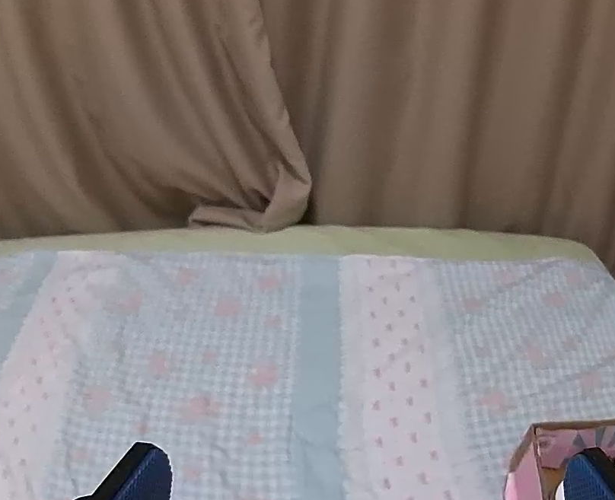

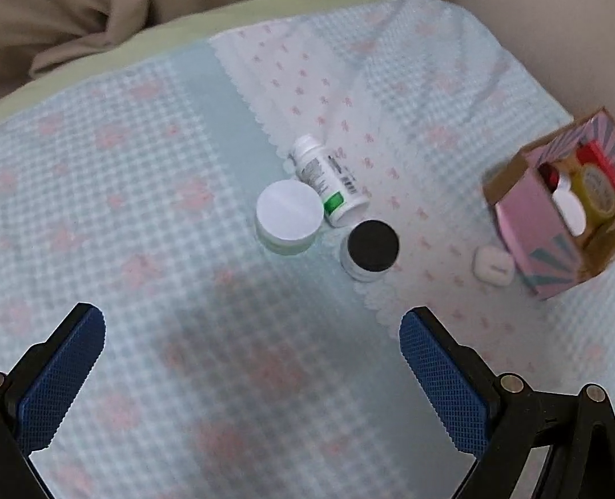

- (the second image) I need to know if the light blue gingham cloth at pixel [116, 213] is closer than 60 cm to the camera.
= yes
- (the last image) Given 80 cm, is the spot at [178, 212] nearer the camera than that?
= yes
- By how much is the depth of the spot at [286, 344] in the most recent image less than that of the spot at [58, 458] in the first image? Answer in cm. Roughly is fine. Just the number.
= 22
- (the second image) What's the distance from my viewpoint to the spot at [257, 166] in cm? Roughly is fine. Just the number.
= 41
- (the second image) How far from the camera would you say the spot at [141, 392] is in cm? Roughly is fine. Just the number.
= 30
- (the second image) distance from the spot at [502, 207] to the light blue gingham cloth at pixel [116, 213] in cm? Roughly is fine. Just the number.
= 47
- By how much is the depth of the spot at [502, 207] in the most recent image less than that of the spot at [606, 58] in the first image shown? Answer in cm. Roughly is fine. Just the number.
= 37
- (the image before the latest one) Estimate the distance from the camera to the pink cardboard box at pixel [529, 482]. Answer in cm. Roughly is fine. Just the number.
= 45
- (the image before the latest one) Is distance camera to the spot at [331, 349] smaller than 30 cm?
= no
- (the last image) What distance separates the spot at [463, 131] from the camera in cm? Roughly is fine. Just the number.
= 46
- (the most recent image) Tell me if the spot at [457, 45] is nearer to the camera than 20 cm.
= no
